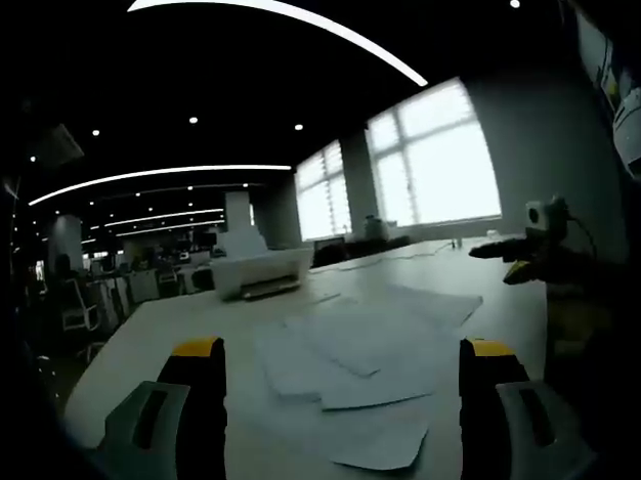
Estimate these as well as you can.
Along the camera's viewing axis, the white printer @ <256, 274> is 84.2 cm out.
Along the camera's viewing axis, the point at <358, 272> is 98.6 cm out.
Along the camera's viewing axis, the loose printing papers @ <360, 354> is 29.4 cm out.
Along the camera's viewing axis, the point at <368, 210> is 329.5 cm out.
Along the camera's viewing axis, the point at <384, 136> is 289.7 cm out.
Along the camera's viewing axis, the point at <232, 402> is 19.6 cm out.
Along the camera's viewing axis, the point at <465, 227> is 206.1 cm out.
